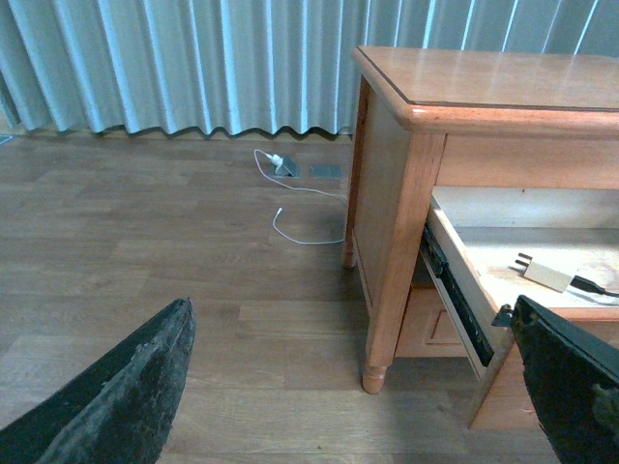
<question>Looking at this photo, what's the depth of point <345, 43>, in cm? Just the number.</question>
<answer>155.3</answer>
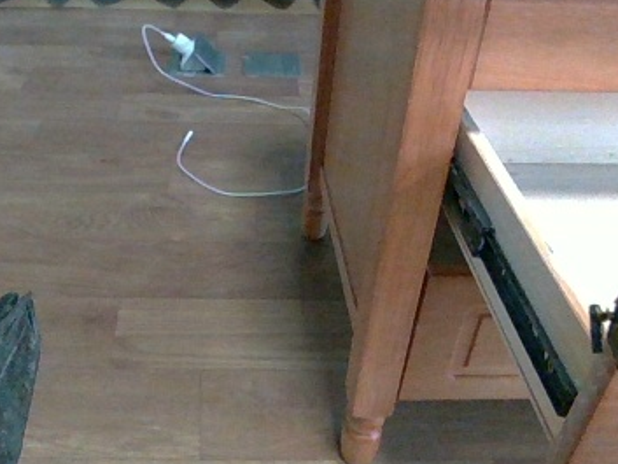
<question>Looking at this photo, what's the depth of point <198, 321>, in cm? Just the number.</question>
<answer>85.2</answer>
